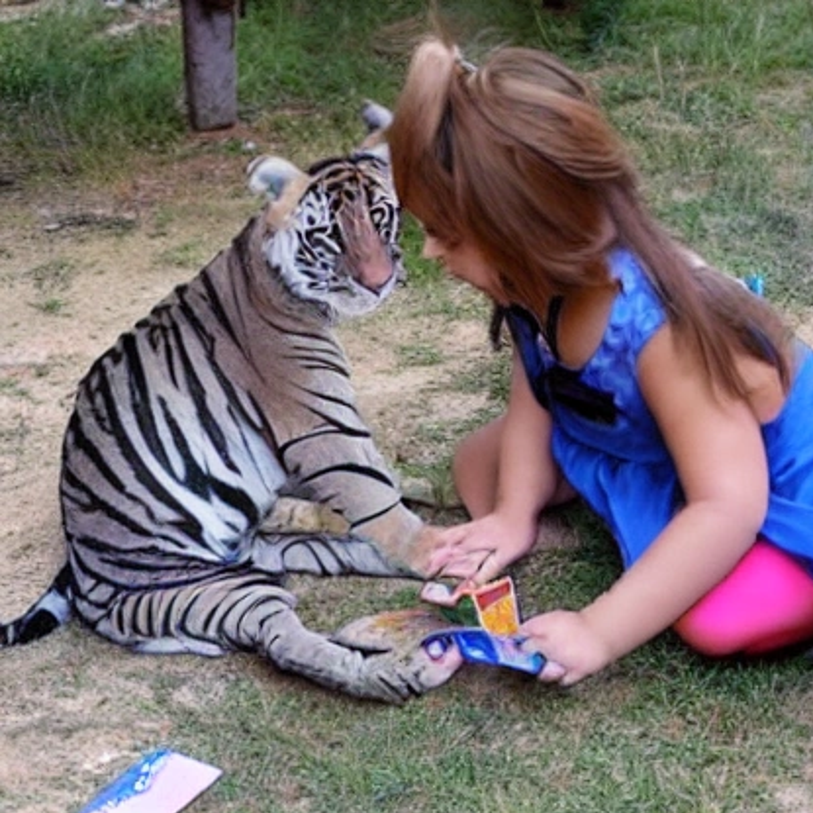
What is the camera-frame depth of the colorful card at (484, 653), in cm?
294.9
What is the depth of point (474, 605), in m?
3.172
